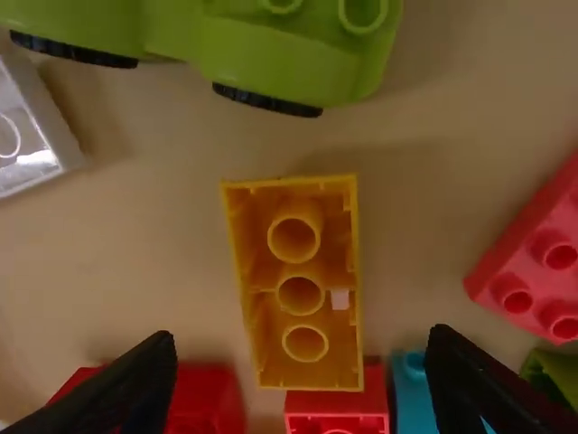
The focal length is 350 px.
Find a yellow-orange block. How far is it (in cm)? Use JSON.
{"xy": [300, 283], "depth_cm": 10.1}
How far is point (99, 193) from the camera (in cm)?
11.8
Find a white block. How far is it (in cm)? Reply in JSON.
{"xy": [32, 136], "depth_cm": 10.4}
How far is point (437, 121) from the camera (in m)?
0.096
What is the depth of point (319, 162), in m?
0.105
